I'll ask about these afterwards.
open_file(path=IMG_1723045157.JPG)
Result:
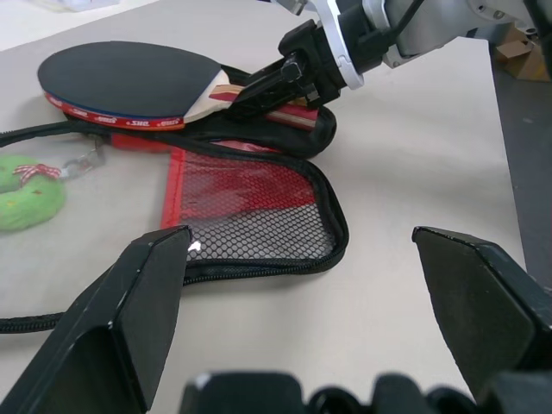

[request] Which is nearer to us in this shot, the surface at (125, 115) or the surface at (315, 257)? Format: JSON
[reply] {"answer": "surface at (315, 257)"}
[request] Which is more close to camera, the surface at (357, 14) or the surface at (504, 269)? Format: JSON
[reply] {"answer": "surface at (504, 269)"}
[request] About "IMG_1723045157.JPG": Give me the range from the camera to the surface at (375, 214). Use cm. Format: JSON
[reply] {"answer_cm": 26.5}
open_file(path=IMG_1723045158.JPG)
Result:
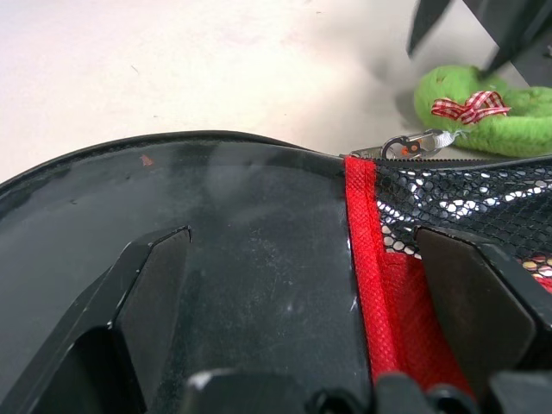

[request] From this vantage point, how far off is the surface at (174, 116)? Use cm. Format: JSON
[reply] {"answer_cm": 19.8}
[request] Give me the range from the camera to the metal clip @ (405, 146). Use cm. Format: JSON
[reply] {"answer_cm": 16.8}
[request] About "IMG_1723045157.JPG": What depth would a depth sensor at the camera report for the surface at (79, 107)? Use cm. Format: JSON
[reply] {"answer_cm": 26.4}
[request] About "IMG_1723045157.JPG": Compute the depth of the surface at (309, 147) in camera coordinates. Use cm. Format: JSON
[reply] {"answer_cm": 29.3}
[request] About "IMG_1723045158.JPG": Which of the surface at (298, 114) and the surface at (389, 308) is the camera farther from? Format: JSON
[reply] {"answer": "surface at (298, 114)"}
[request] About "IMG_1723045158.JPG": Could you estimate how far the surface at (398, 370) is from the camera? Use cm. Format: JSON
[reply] {"answer_cm": 8.9}
